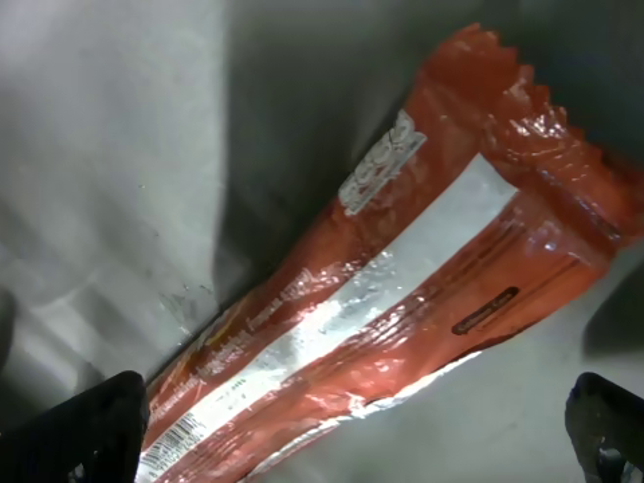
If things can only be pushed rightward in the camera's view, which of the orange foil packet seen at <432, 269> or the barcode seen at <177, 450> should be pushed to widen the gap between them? The orange foil packet
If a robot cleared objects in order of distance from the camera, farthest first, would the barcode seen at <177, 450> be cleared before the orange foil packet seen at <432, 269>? Yes
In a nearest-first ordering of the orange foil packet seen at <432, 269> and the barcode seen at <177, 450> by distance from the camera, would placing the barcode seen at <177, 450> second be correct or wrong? Correct
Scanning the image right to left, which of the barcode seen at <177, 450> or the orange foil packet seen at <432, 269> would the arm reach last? The barcode
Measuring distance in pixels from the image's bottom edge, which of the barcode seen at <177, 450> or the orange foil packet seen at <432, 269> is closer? The barcode
